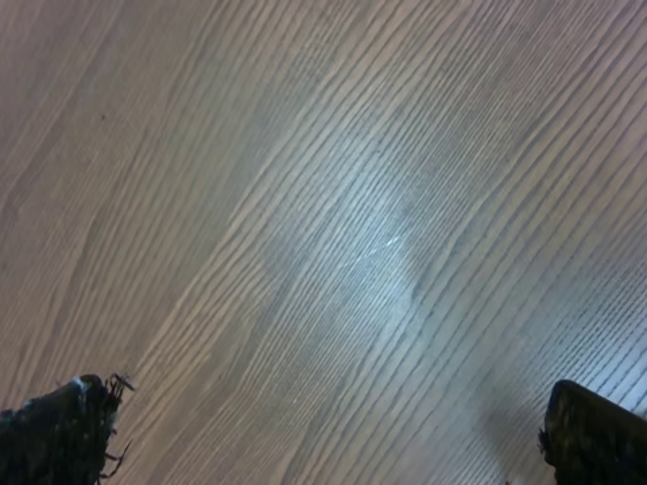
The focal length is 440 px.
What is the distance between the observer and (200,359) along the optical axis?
1.339ft

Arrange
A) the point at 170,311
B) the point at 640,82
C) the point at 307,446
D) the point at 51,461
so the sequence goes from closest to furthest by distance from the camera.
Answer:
the point at 51,461 → the point at 640,82 → the point at 307,446 → the point at 170,311

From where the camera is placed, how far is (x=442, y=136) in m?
0.34

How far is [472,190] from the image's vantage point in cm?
33.6

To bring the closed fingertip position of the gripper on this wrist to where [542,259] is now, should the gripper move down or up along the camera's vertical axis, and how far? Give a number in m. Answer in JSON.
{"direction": "up", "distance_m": 0.022}

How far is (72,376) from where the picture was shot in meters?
0.45

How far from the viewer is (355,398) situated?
0.37 m

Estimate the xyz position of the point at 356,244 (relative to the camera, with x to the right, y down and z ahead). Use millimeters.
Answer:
(28, 2, 363)

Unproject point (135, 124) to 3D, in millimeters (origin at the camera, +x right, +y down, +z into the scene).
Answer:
(-177, -111, 415)

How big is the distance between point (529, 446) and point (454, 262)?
0.15 metres

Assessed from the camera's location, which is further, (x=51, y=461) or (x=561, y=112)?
(x=561, y=112)

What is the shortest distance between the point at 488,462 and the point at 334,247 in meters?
0.21

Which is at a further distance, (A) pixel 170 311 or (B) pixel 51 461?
(A) pixel 170 311

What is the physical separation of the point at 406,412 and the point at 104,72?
1.366ft

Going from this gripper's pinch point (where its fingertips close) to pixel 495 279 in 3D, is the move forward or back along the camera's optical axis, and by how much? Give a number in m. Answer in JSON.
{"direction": "forward", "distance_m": 0.240}

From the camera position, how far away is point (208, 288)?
0.40 meters

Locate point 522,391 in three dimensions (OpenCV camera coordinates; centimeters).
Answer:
(15.4, 11.5, 33.4)

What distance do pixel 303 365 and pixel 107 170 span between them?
264 mm

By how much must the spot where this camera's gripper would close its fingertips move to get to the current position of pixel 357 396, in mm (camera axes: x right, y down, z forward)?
(27, 96, 274)

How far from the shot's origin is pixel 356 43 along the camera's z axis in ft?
1.16

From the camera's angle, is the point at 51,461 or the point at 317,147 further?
the point at 317,147

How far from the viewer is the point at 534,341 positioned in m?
0.33

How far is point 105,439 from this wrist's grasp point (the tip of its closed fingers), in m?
0.05

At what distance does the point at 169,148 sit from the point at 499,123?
287mm

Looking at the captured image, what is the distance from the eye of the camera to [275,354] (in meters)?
0.39

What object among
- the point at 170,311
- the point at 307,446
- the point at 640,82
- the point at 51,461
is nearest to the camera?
the point at 51,461

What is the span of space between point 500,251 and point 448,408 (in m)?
0.13
